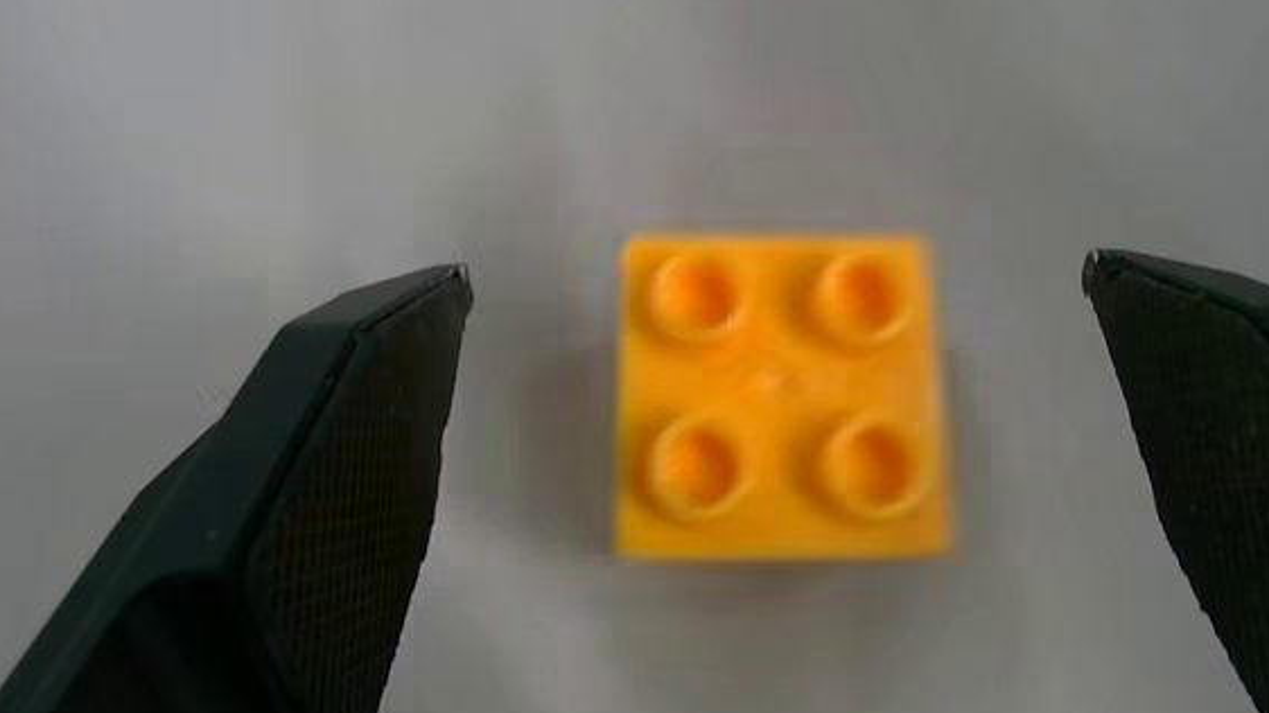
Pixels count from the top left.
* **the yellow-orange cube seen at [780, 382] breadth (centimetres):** 3.5
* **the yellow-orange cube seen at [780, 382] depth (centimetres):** 9.7
